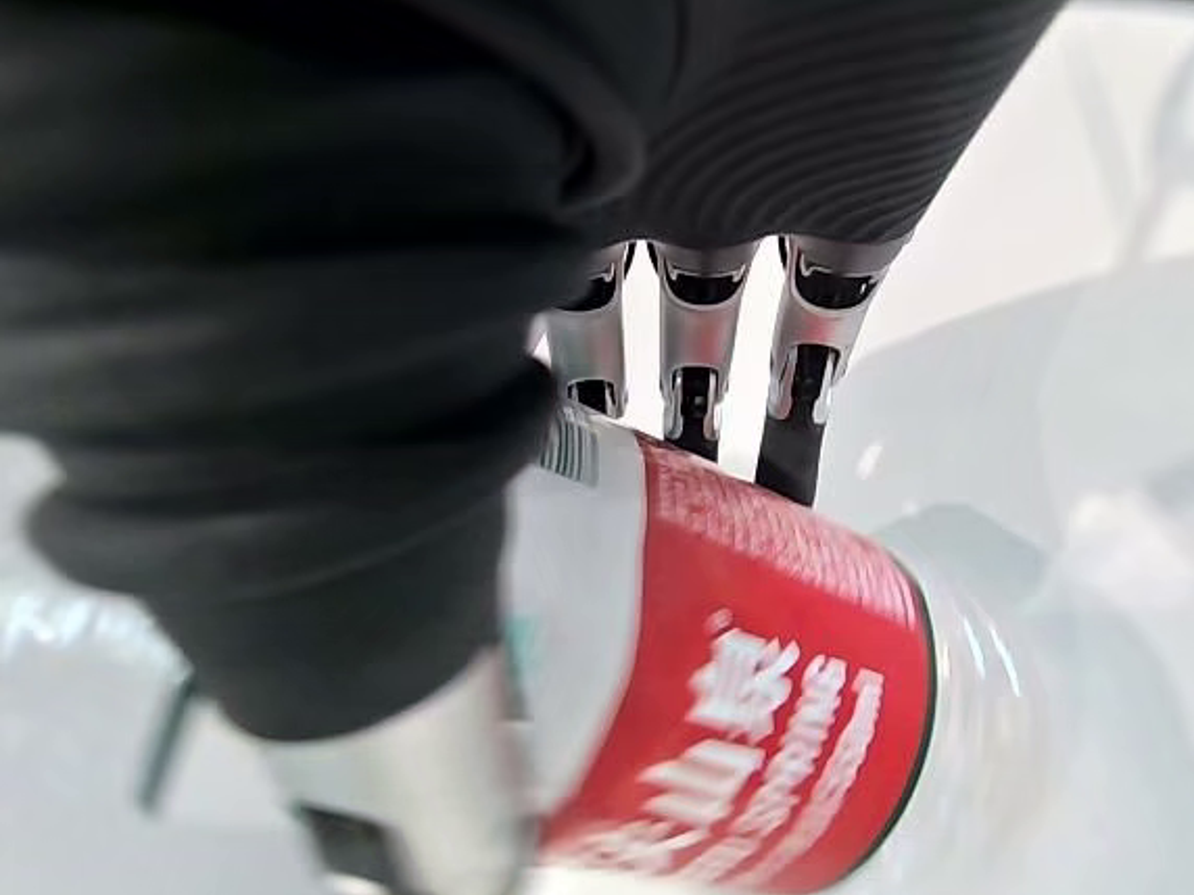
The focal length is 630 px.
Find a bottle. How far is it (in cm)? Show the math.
Location: (773, 712)
Edge pixels: (687, 878), (820, 520)
Span in pixels = sqrt((820 - 687)^2 + (878 - 520)^2) = 382 px
True span: about 6.0 cm
Depth = focal length * true span / span in pixels = 630 * 6.0 / 382 = 9.9 cm
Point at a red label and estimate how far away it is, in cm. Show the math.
Location: (758, 758)
Edge pixels: (712, 881), (804, 510)
Span in pixels = sqrt((804 - 712)^2 + (881 - 510)^2) = 382 px
True span: about 6.0 cm
Depth = focal length * true span / span in pixels = 630 * 6.0 / 382 = 9.9 cm
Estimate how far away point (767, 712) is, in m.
0.093
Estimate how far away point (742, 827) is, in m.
0.094
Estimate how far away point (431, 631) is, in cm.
6.2
